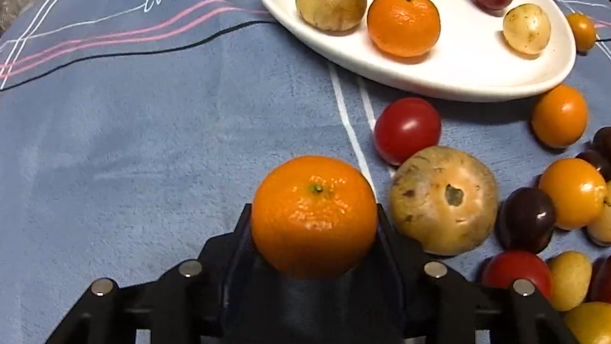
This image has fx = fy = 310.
I need the actual distance from the blue striped tablecloth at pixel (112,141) to the large orange at pixel (313,214), not the on-screen one. [centimeters] No need to be exact.
Answer: Looks like 13cm.
is the large orange over 3cm wide
Answer: yes
what is distance of the large orange to the camera
[centimeters] No need to be exact.
Answer: Its depth is about 9cm.
